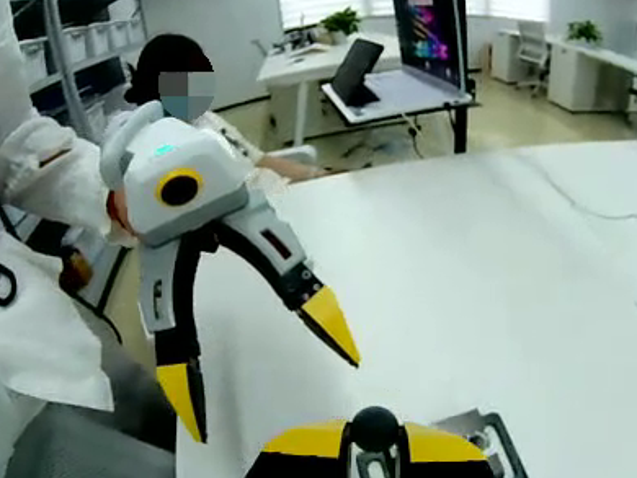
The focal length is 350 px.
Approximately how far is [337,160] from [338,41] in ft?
3.951

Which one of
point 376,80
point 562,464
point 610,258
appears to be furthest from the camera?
point 376,80

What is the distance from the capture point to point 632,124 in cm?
238.7

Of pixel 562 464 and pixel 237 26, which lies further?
pixel 237 26

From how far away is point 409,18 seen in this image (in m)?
0.709

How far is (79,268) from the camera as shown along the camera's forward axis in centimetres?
143.0

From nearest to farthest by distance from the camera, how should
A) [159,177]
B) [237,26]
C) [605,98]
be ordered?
1. [159,177]
2. [605,98]
3. [237,26]

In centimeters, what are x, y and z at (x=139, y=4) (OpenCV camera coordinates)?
(-160.1, -199.5, 216.3)

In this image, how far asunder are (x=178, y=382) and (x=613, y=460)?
362 mm

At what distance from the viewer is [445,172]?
0.605 m

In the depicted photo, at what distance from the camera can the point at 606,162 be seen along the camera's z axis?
1.850 ft

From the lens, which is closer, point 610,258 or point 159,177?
point 159,177

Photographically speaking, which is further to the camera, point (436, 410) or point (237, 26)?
point (237, 26)

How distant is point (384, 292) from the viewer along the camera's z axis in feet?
1.333

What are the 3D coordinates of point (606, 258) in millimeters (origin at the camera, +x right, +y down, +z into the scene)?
(404, 23, 365)

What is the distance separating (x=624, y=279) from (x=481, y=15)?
4.585m

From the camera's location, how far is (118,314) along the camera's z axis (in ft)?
4.948

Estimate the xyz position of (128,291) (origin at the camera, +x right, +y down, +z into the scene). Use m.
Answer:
(-1.026, 0.262, 1.643)

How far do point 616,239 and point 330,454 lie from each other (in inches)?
21.67

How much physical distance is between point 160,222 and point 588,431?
15.42 inches

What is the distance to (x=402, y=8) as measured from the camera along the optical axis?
2.364ft

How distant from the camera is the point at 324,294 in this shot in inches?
7.96

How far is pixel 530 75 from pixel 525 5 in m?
1.199
